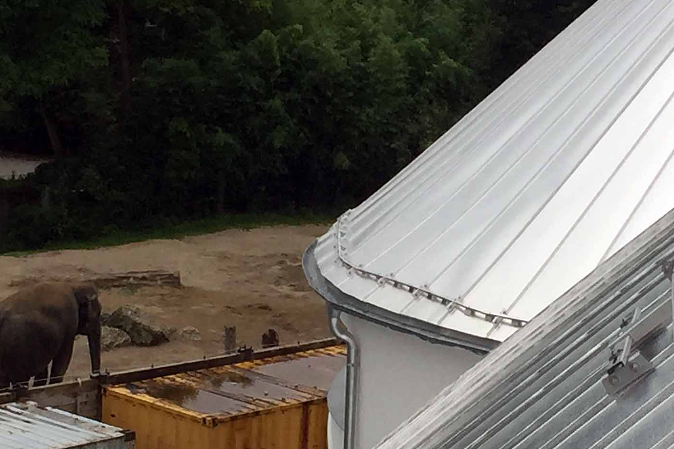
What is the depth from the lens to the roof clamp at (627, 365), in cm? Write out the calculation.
Edges: (606, 392), (651, 361)
Actual size parallel to the image plane ≈ 19.5 cm
Size in the image = √((651 − 606)² + (392 − 361)²) = 55 px
Focal length ≈ 1430 px
Depth = focal length × actual size ÷ size in the image = 1430 × 19.5 ÷ 55 = 507.0 cm
